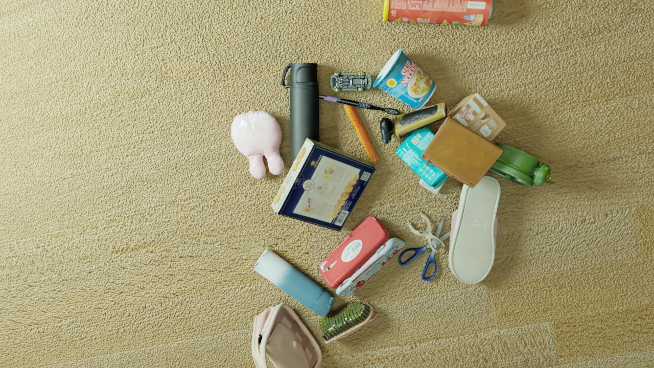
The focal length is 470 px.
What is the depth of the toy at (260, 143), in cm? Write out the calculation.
Edges: (258, 110), (258, 179)
Actual span parallel to the image plane: about 16.0 cm
Apparent span = 179 - 110 = 69 px
Distance from the camera = focal length * actual span / apparent span = 470 * 16.0 / 69 = 109.0 cm
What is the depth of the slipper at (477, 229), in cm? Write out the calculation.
Edges: (484, 175), (472, 284)
Actual span parallel to the image plane: about 25.3 cm
Apparent span = sqrt((484 - 472)^2 + (284 - 175)^2) = 110 px
Distance from the camera = focal length * actual span / apparent span = 470 * 25.3 / 110 = 108.1 cm
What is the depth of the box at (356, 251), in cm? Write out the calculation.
Edges: (328, 286), (387, 230)
Actual span parallel to the image plane: about 19.7 cm
Apparent span = sqrt((387 - 328)^2 + (286 - 230)^2) = 81 px
Distance from the camera = focal length * actual span / apparent span = 470 * 19.7 / 81 = 114.3 cm
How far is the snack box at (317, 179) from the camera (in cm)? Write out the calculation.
Edges: (338, 151), (303, 221)
Actual span parallel to the image plane: about 17.7 cm
Apparent span = sqrt((338 - 303)^2 + (221 - 151)^2) = 78 px
Distance from the camera = focal length * actual span / apparent span = 470 * 17.7 / 78 = 106.7 cm
